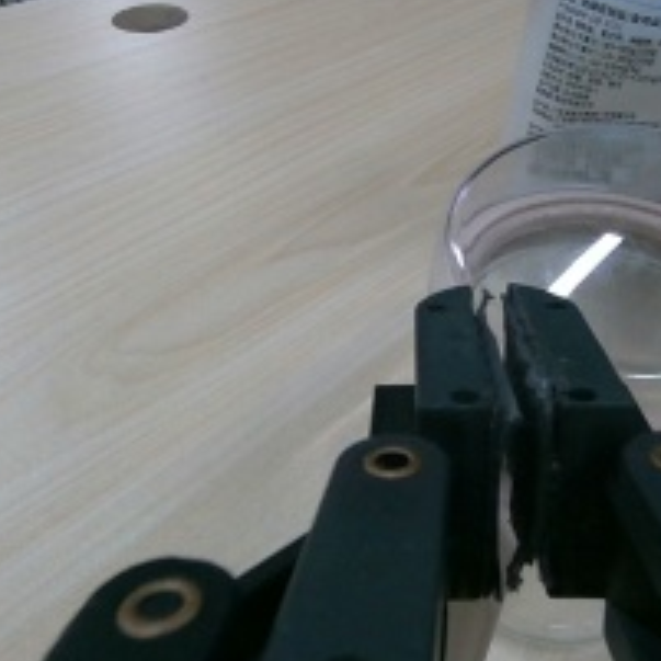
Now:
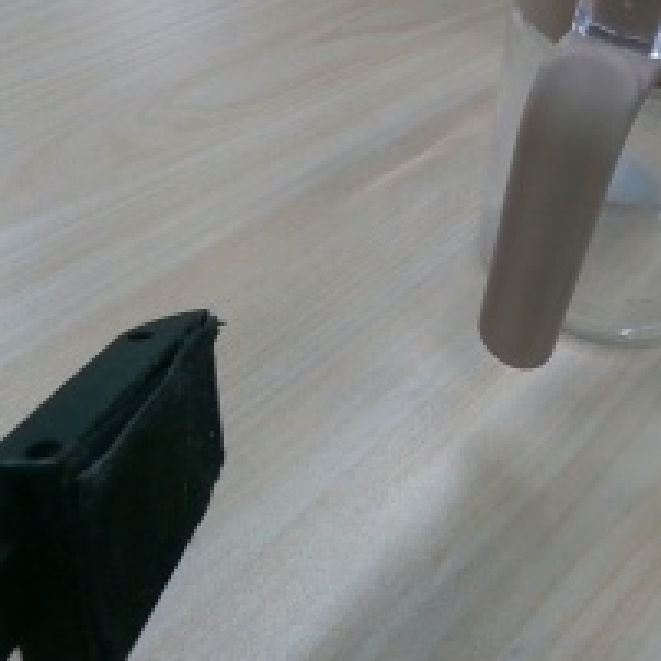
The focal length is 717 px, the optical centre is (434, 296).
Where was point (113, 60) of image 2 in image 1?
[65, 294]
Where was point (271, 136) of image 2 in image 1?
[215, 385]
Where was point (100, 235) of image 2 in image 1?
[34, 522]
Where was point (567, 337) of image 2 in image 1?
[499, 639]
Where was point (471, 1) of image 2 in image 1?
[425, 202]
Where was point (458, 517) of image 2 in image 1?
out of view
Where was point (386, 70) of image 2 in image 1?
[335, 295]
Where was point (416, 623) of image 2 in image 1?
out of view
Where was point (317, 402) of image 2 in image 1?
out of view
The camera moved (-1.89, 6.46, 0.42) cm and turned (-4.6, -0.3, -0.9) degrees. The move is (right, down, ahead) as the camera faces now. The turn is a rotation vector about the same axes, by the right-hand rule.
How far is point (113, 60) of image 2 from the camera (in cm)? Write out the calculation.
Match in image 1: (65, 294)
Lens distortion: small
With the camera's turn undone = (65, 294) rotated by (4.6, 0.3, 0.9) degrees = (69, 231)
Shift in y = 231 - 60 = 171 px
Pixels from centre = 231 - 296 = -65 px
Depth = (focal length * move down - pixels from centre * move ahead) / shift = (717 * 6.46 - (-65) * 0.42) / 171 = (4631.82 - (-27.3)) / 171 = 4659.12 / 171 = 27.2 cm
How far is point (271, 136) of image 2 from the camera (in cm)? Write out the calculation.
Match in image 1: (215, 385)
Lens distortion: small
With the camera's turn undone = (215, 385) rotated by (4.6, 0.3, 0.9) degrees = (220, 324)
Shift in y = 324 - 136 = 188 px
Pixels from centre = 324 - 296 = 28 px
Depth = (focal length * move down - pixels from centre * move ahead) / shift = (717 * 6.46 - 28 * 0.42) / 188 = (4631.82 - 11.76) / 188 = 4620.06 / 188 = 24.6 cm
